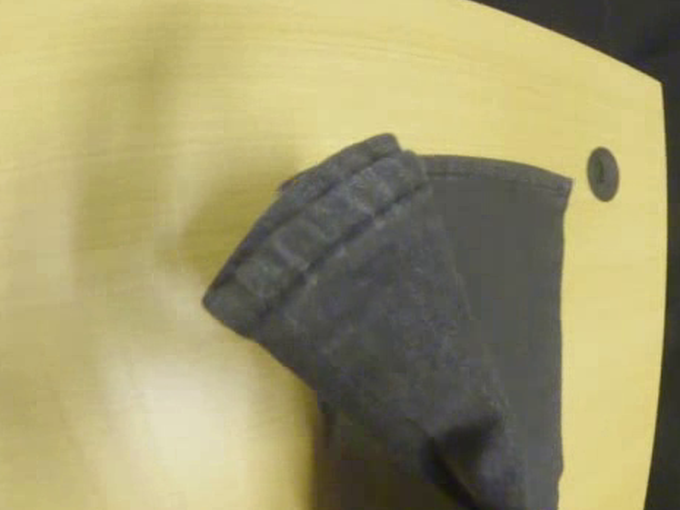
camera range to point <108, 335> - 9.1 in
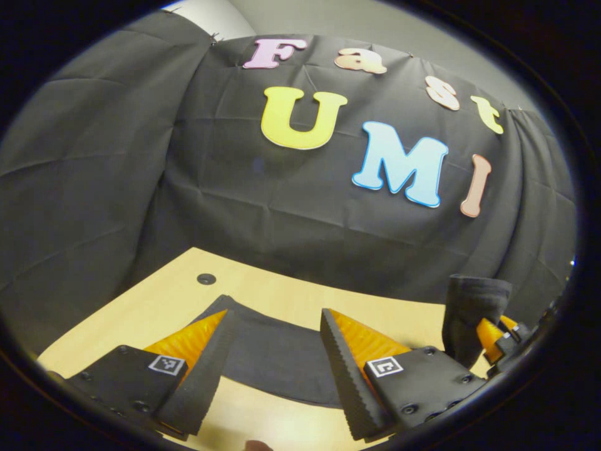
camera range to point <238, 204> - 29.2 in
